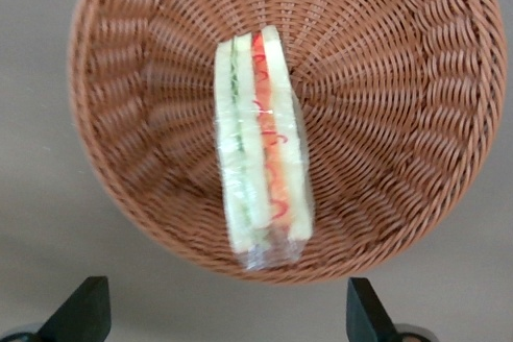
Which of these is nearer to the robot's fingertips: the basket near (394,54) or the sandwich near (261,148)?
the sandwich
